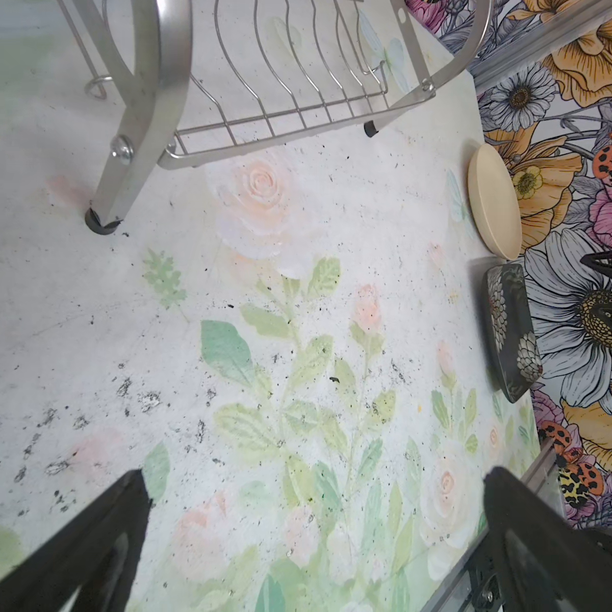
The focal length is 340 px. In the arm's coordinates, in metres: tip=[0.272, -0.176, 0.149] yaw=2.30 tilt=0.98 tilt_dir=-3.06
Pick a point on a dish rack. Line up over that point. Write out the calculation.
Dish rack: pixel (277, 94)
Going straight down, the gripper lands at: (148, 443)
Offset right in the image ≈ 0.077 m
Offset up in the image ≈ 0.266 m
Image right, in the arm's axes = (cos(yaw), sin(yaw)) = (cos(2.30), sin(2.30)) = (-0.666, 0.746)
Image up, in the arm's axes = (-sin(yaw), cos(yaw)) = (-0.746, -0.666)
Move = offset right × image right + offset up × image up = 0.077 × (-0.666, 0.746) + 0.266 × (-0.746, -0.666) = (-0.250, -0.120) m
New position = tip + move = (0.272, -0.176) + (-0.250, -0.120) = (0.022, -0.296) m
Distance to move = √((-0.250)² + (-0.120)²) = 0.277 m
Lined up before the move (within 0.02 m)? 0.277 ≥ 0.02, so no
